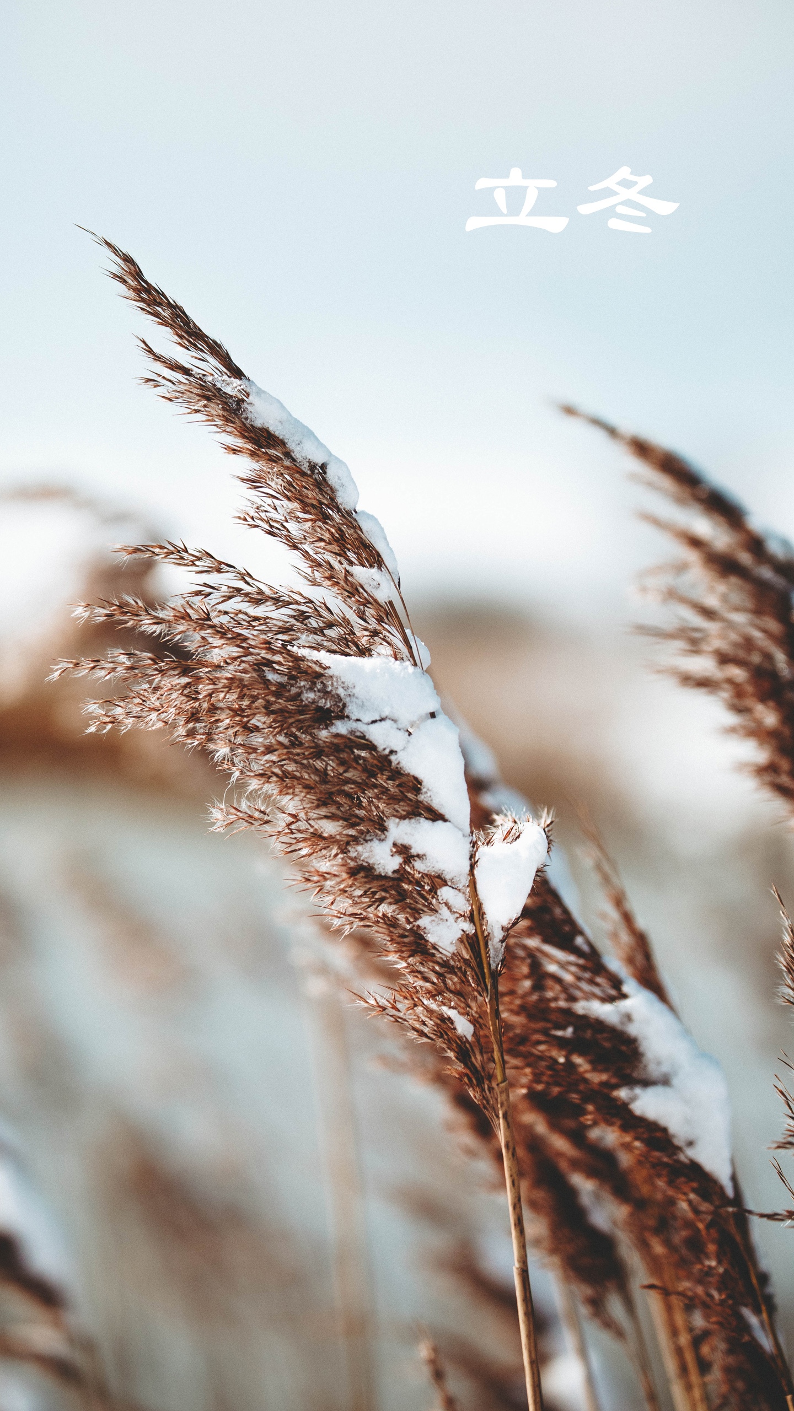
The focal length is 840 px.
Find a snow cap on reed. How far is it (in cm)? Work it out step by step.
Position in the image: (676, 1081)
Edges: (624, 979), (732, 1191)
Apparent span = sqrt((732 - 624)**2 + (1191 - 979)**2) = 238 px
Physical span ~ 7.6 cm
Depth = focal length * physical span / apparent span = 840 * 7.6 / 238 = 26.8 cm
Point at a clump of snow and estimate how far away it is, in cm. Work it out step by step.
Position in the image: (424, 757)
Edges: (376, 658), (452, 948)
Apparent span = sqrt((452 - 376)**2 + (948 - 658)**2) = 300 px
Physical span ~ 7.8 cm
Depth = focal length * physical span / apparent span = 840 * 7.8 / 300 = 21.8 cm
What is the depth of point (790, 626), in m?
0.37
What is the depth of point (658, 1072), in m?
0.27
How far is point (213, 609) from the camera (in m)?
0.21
